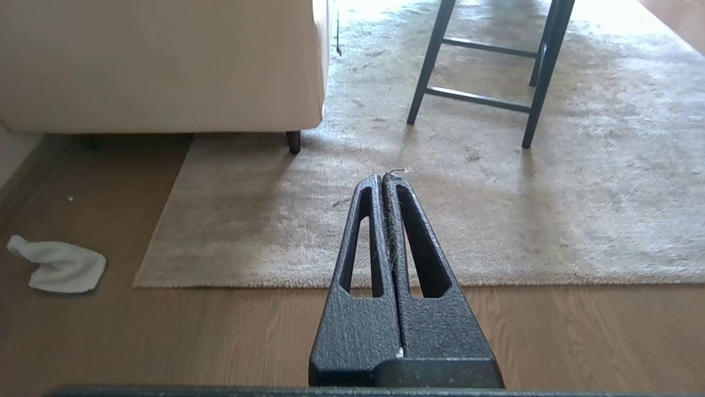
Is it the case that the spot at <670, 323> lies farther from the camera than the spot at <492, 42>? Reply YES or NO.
NO.
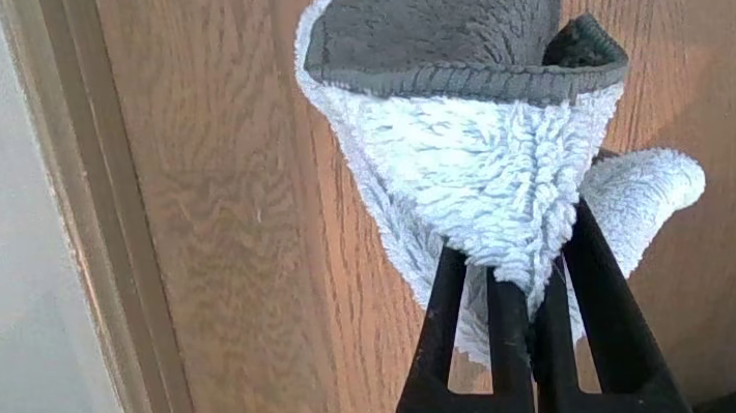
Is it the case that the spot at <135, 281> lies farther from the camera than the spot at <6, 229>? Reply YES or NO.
YES.
